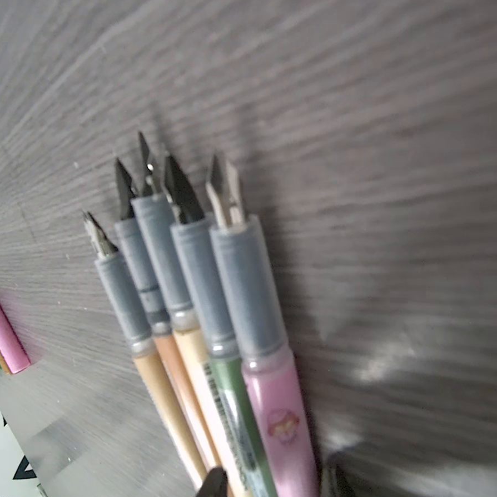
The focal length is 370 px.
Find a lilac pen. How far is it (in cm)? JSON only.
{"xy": [240, 251], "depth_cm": 7.1}
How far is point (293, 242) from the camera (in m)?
0.074
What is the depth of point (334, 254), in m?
0.069
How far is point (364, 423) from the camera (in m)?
0.081
